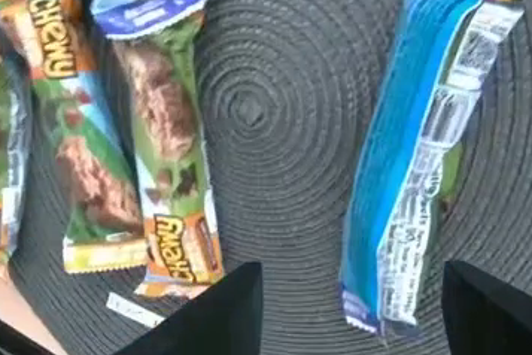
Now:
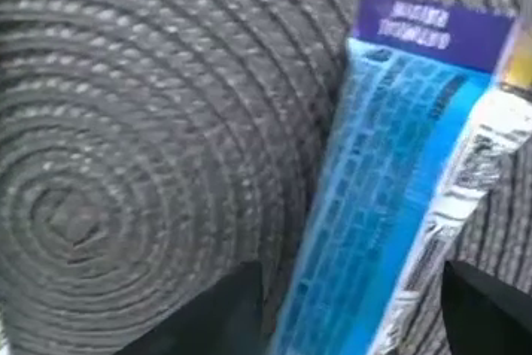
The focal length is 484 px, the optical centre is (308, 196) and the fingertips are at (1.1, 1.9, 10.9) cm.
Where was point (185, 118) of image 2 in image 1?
[313, 46]
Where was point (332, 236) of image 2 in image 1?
[387, 104]
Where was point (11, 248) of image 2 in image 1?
[216, 129]
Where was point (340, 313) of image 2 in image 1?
[389, 155]
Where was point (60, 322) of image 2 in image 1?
[239, 179]
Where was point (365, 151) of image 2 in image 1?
[405, 50]
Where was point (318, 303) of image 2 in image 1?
[380, 148]
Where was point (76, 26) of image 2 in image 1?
out of view
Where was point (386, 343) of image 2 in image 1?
[426, 184]
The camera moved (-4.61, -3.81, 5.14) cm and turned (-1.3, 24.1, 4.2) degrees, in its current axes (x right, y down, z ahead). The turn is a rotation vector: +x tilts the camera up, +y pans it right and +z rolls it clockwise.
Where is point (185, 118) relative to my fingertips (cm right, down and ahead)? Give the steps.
In image 1: (313, 46)
Lens distortion: small
Without the rotation = (313, 46) rotated by (1.3, -24.1, -4.2) degrees = (84, 27)
Parallax in x = 84 - 185 = -101 px
Pixels from centre = 84 - 308 = -224 px
Depth = (focal length × move right - pixels from centre × move ahead) / parallax = (484 × (-4.61) - (-224) × 5.14) / (-101) = (-2231.24 - (-1151.36)) / (-101) = -1079.88 / (-101) = 10.7 cm
Right of the camera = (x - centre x) × depth / focal length = (185 - 308) × 10.7 / 484 = -2.7 cm
Down from the camera = (y - centre y) × depth / focal length = (118 - 196) × 10.7 / 484 = -1.7 cm
From the fingertips = (right, down, depth) - fingertips = (-2.7, -1.7, 10.7) - (1.1, 1.9, 10.9) = (-3.8, -3.6, -0.2) cm
Would the fingertips close on that exact spot? no
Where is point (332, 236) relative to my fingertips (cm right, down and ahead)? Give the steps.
In image 1: (387, 104)
Lens distortion: small
Without the rotation = (387, 104) rotated by (1.3, -24.1, -4.2) degrees = (172, 92)
Parallax in x = 172 - 332 = -160 px
Pixels from centre = 172 - 308 = -136 px
Depth = (focal length × move right - pixels from centre × move ahead) / parallax = (484 × (-4.61) - (-136) × 5.14) / (-160) = (-2231.24 - (-699.04)) / (-160) = -1532.2 / (-160) = 9.6 cm
Right of the camera = (x - centre x) × depth / focal length = (332 - 308) × 9.6 / 484 = 0.5 cm
Down from the camera = (y - centre y) × depth / focal length = (236 - 196) × 9.6 / 484 = 0.8 cm
From the fingertips = (right, down, depth) - fingertips = (0.5, 0.8, 9.6) - (1.1, 1.9, 10.9) = (-0.6, -1.1, -1.3) cm
Would the fingertips close on that exact spot? maybe
